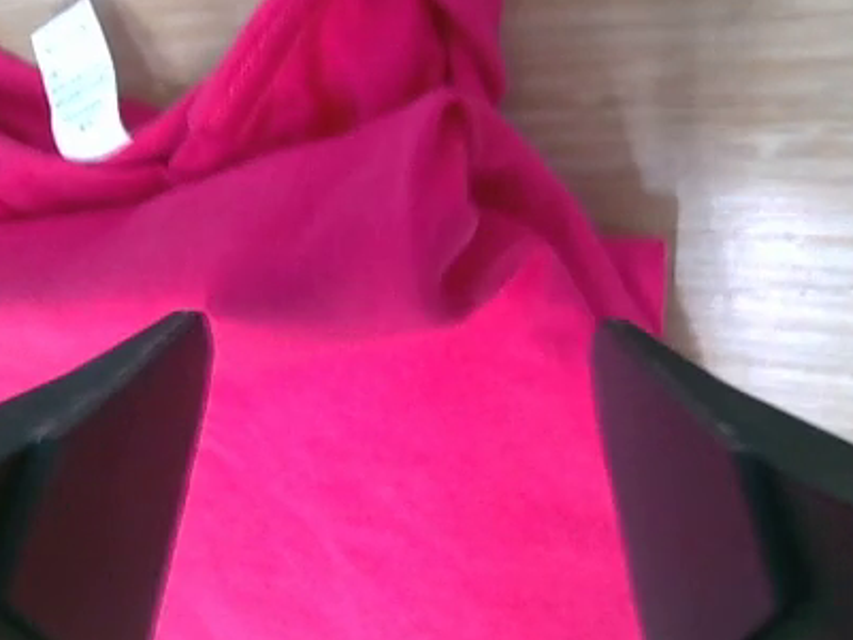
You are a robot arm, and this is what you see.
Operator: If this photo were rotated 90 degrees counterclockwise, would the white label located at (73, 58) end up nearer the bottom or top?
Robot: bottom
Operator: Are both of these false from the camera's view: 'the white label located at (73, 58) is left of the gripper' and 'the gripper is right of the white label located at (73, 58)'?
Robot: no
